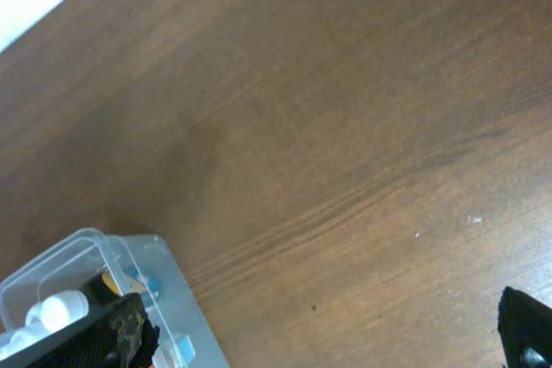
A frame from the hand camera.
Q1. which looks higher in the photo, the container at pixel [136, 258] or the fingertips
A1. the container at pixel [136, 258]

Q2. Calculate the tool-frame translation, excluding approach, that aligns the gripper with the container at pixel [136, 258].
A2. left 167 millimeters, down 125 millimeters

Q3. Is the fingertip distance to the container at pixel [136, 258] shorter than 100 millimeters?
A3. no

